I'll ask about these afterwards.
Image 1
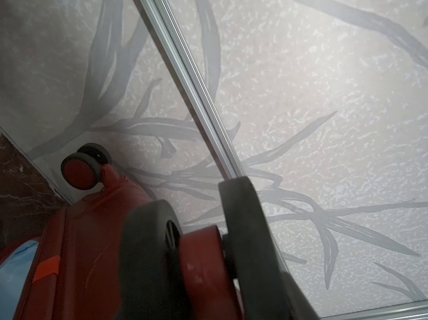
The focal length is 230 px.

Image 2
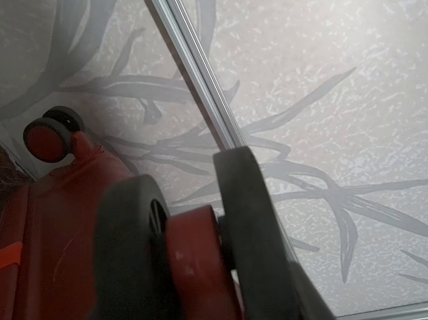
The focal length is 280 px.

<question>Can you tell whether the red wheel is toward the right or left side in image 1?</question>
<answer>left</answer>
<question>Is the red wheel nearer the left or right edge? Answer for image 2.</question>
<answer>left</answer>
